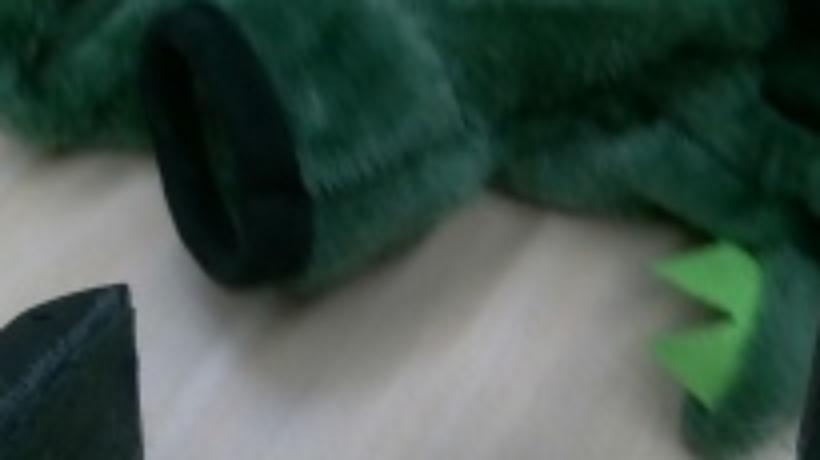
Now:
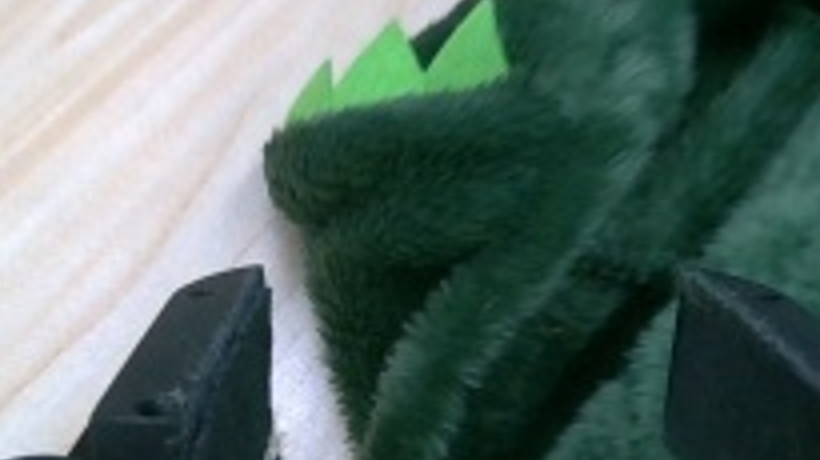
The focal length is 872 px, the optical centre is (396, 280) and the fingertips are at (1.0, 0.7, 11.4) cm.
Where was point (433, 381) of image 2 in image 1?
out of view
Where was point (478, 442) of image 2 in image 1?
[65, 7]
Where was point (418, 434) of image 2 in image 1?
out of view
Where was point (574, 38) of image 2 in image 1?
out of view
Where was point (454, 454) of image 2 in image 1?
[40, 13]
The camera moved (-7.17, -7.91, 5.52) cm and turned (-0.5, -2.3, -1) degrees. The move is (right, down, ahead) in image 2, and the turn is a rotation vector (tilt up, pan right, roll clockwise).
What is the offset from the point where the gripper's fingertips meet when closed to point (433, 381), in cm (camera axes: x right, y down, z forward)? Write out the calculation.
Same point in image 1: out of view, so can't triangulate
Estimated depth: about 12.0 cm
Right of the camera = (x - centre x) * depth / focal length = (433 - 396) * 12.0 / 872 = 0.5 cm
Down from the camera = (y - centre y) * depth / focal length = (381 - 280) * 12.0 / 872 = 1.4 cm
Offset = (right, down, depth) - fingertips = (0.5, 1.4, 12.0) - (1.0, 0.7, 11.4) = (-0.5, 0.7, 0.6) cm
Between the fingers? yes
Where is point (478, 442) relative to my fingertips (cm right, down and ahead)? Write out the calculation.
Same point in image 1: (65, 7)
Lens distortion: small
Corrected for the turn = (65, 7) rotated by (0.5, 2.3, 1) degrees = (108, -3)
Disparity in y = -3 - 442 = -445 px
Pixels from centre = -3 - 280 = -283 px
Depth = (focal length * move down - pixels from centre * move ahead) / disparity = (872 * (-7.91) - (-283) * 5.52) / (-445) = (-6897.52 - (-1562.16)) / (-445) = -5335.36 / (-445) = 12.0 cm
Right of the camera = (x - centre x) * depth / focal length = (478 - 396) * 12.0 / 872 = 1.1 cm
Down from the camera = (y - centre y) * depth / focal length = (442 - 280) * 12.0 / 872 = 2.2 cm
Offset = (right, down, depth) - fingertips = (1.1, 2.2, 12.0) - (1.0, 0.7, 11.4) = (0.1, 1.5, 0.6) cm
Between the fingers? maybe
